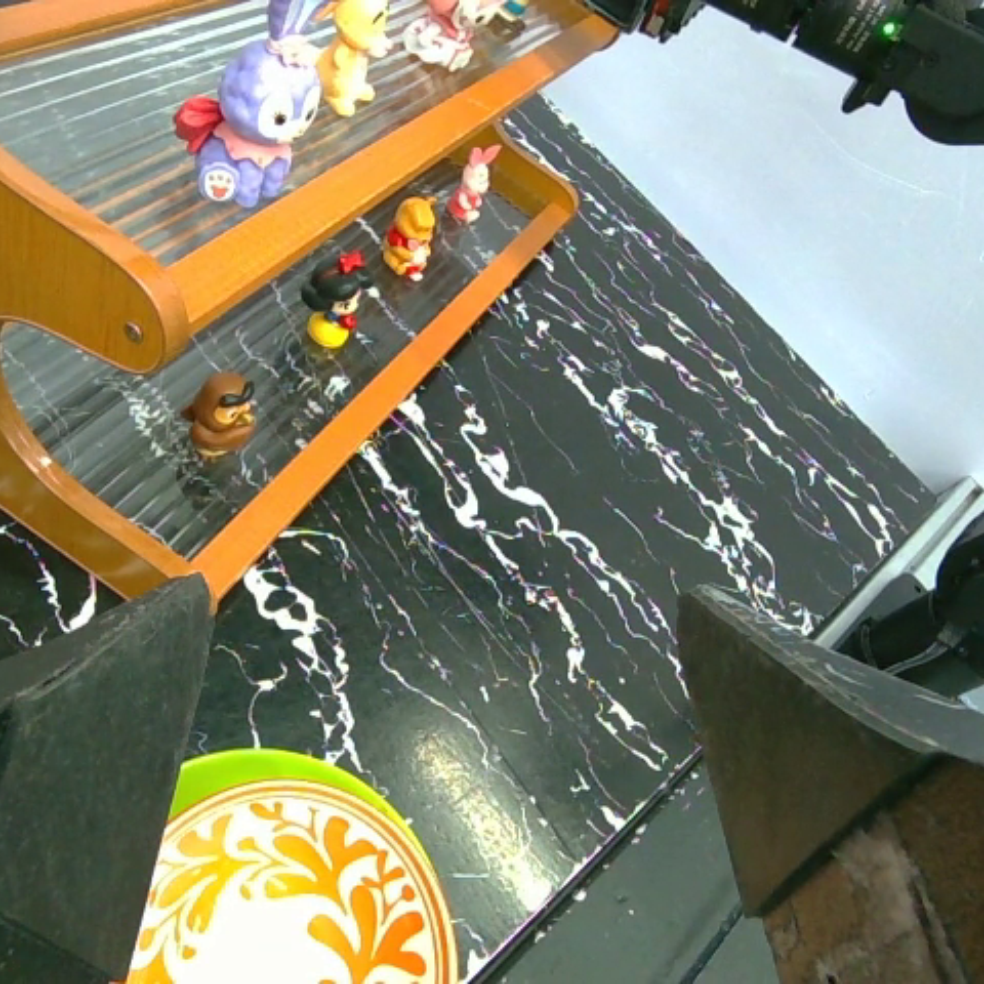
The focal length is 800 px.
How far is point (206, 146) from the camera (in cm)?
27.9
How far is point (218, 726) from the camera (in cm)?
33.6
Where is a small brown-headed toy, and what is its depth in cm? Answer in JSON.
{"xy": [406, 247], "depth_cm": 51.0}
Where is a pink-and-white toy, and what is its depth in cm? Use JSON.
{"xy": [462, 206], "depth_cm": 58.1}
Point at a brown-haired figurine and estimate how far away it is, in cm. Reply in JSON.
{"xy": [220, 415], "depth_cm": 35.7}
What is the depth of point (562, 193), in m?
0.648
